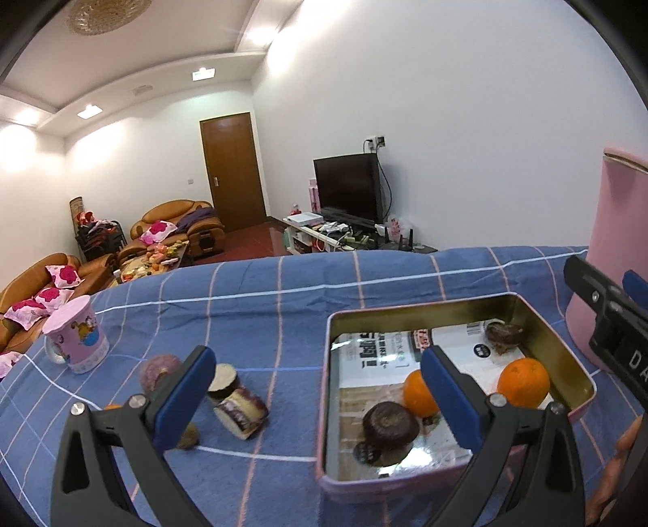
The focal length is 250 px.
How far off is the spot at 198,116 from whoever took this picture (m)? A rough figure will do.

3.16

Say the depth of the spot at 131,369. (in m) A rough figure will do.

0.22

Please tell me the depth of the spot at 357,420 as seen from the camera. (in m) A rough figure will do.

0.16

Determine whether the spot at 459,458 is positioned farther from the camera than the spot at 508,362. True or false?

false

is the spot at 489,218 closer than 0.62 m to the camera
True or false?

false

